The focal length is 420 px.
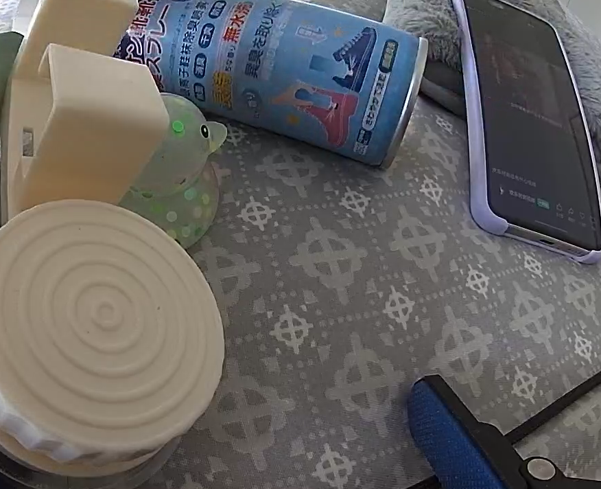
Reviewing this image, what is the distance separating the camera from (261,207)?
0.148 meters

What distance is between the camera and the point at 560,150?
0.190 m

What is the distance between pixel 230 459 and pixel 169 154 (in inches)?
3.29

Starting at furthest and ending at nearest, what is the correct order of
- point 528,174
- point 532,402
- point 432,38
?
point 432,38
point 528,174
point 532,402

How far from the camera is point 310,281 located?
0.135 meters

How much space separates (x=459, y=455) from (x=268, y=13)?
14.3cm

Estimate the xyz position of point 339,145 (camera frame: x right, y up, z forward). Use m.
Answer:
(0.015, 0.035, 0.149)

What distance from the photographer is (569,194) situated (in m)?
0.180

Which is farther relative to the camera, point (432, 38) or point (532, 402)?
point (432, 38)

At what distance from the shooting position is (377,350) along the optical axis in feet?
0.413

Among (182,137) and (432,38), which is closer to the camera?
(182,137)

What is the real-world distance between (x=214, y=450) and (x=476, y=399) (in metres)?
0.083

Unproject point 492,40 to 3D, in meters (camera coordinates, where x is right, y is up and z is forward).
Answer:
(0.116, 0.116, 0.209)

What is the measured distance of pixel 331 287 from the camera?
0.135 m

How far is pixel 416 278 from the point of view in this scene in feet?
0.476

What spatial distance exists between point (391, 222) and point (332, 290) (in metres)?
0.040

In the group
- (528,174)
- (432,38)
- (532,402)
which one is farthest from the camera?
(432,38)

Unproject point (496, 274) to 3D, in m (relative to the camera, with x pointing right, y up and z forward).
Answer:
(0.079, -0.011, 0.156)

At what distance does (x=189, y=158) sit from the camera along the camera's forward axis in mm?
115

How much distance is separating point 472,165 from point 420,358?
0.326ft

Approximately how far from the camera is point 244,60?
13.1cm

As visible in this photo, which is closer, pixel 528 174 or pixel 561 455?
pixel 561 455

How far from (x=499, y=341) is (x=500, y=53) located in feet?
0.534
